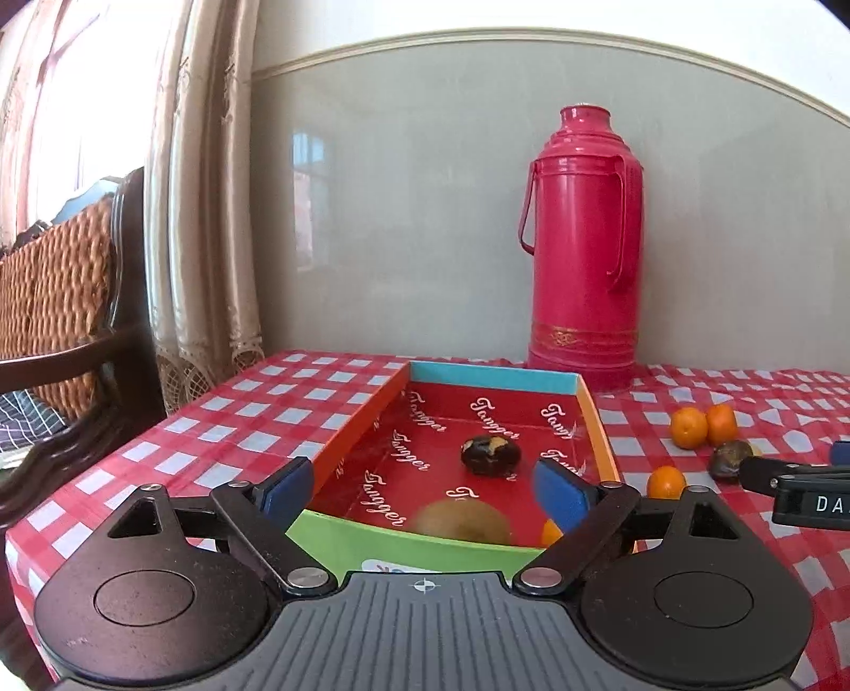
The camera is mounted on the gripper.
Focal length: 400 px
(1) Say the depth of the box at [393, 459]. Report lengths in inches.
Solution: 11.5 in
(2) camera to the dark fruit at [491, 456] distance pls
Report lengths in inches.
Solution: 10.0 in
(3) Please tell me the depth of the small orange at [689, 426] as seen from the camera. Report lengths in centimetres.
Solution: 27.8 cm
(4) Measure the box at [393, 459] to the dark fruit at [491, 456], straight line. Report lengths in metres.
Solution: 0.078 m
